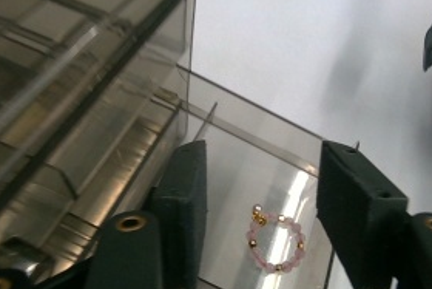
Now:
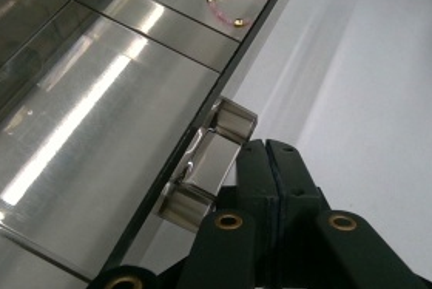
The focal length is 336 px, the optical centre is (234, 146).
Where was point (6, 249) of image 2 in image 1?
out of view
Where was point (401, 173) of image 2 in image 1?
out of view
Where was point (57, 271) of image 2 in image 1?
out of view
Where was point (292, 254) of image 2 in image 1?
on the gripper
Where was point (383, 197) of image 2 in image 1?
out of view
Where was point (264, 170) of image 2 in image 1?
on the gripper
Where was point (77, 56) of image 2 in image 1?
hidden
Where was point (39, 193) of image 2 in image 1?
out of view
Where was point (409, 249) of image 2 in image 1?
out of view
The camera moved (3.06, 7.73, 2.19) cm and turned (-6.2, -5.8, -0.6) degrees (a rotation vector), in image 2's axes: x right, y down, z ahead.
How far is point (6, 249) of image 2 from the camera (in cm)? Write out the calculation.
Same point in image 1: out of view, so can't triangulate
Depth ≈ 11.5 cm
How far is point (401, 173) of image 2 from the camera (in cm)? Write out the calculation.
Same point in image 1: out of view, so can't triangulate
Depth ≈ 14.0 cm
